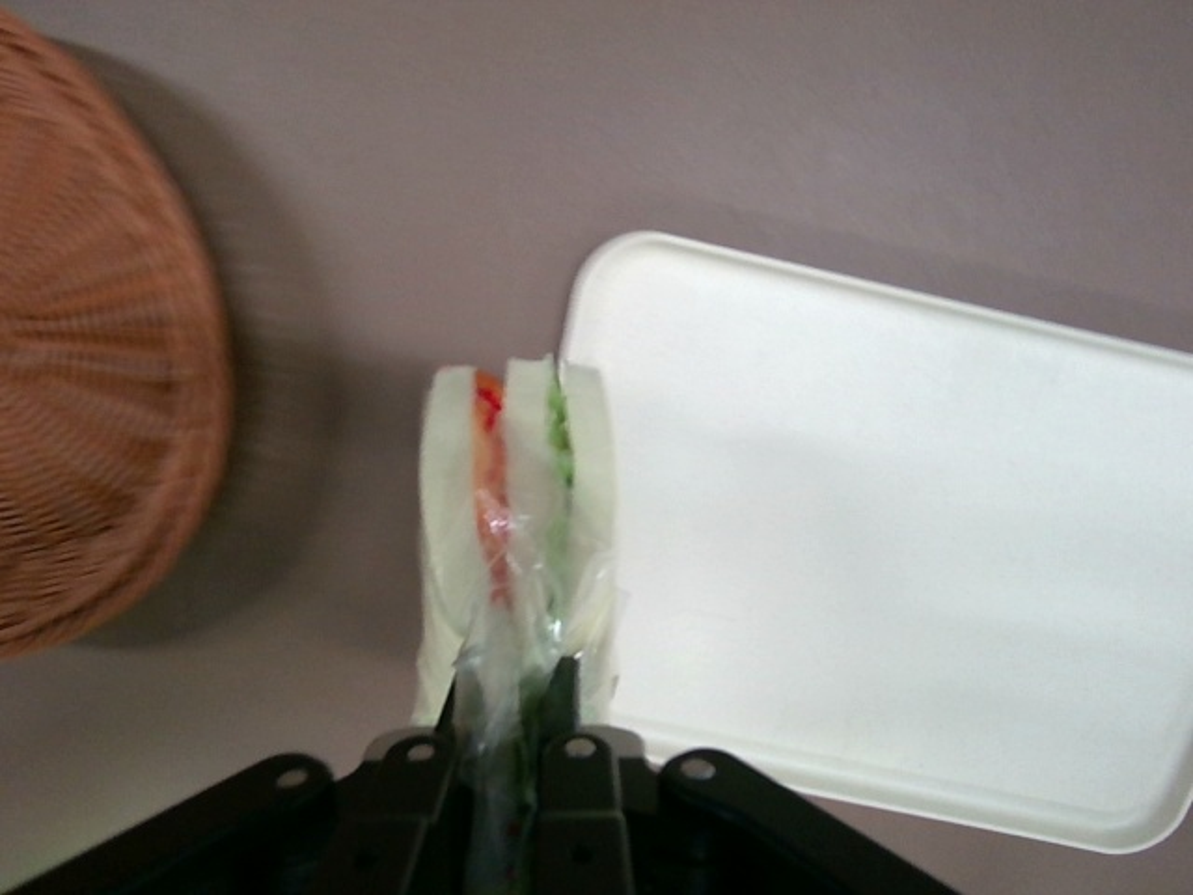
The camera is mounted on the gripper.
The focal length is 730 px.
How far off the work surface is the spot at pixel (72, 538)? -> 1.9 centimetres
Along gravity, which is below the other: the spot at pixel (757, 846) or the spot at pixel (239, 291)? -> the spot at pixel (239, 291)
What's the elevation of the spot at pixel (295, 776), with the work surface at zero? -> 26.6 centimetres
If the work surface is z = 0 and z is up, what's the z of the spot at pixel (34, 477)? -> 1.5 centimetres
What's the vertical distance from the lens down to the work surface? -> 35.1 centimetres
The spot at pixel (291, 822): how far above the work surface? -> 27.2 centimetres
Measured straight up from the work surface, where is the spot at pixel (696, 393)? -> 0.0 centimetres
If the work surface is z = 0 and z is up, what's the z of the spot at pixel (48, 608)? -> 4.1 centimetres
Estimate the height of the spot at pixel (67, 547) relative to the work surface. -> 2.1 centimetres
